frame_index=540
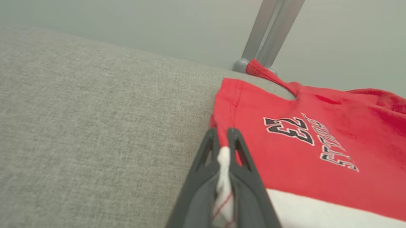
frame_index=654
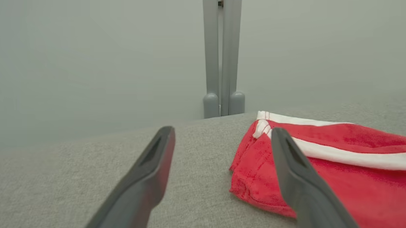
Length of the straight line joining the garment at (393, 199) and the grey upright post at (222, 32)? 446 mm
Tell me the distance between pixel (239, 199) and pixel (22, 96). 543 mm
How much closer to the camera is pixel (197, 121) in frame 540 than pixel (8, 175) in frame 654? 71 mm
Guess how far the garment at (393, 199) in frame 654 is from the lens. 186 mm
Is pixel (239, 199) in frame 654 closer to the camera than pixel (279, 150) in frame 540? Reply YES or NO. NO
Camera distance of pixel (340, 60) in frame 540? 548 mm
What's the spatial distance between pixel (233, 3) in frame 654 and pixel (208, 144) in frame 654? 353 mm
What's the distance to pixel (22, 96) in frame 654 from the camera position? 530 mm
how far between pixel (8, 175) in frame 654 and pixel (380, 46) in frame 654 809 mm
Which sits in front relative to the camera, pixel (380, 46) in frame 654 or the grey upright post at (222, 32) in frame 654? the grey upright post at (222, 32) in frame 654
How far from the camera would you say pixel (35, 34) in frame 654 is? 472 mm
